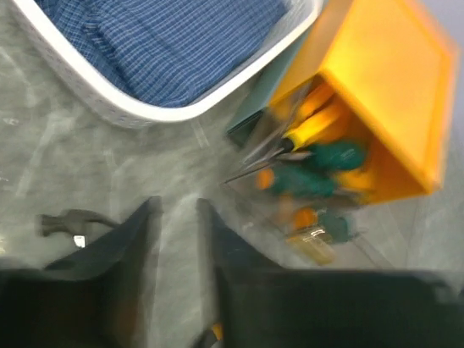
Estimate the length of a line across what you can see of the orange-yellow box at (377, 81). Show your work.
Actual size ≈ 19.0 cm
Endpoints: (314, 23), (445, 145)
Size in pixels = √((445 - 314)² + (145 - 23)²) = 179 px
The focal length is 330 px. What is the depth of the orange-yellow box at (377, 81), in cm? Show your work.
Depth = focal length · actual size / size in pixels = 330 · 19.0 / 179 = 35.0 cm
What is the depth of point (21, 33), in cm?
30.9
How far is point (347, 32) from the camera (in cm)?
30.5
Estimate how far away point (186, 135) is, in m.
0.366
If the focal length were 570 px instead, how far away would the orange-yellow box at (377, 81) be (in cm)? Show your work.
Depth = focal length · actual size / size in pixels = 570 · 19.0 / 179 = 60.5 cm
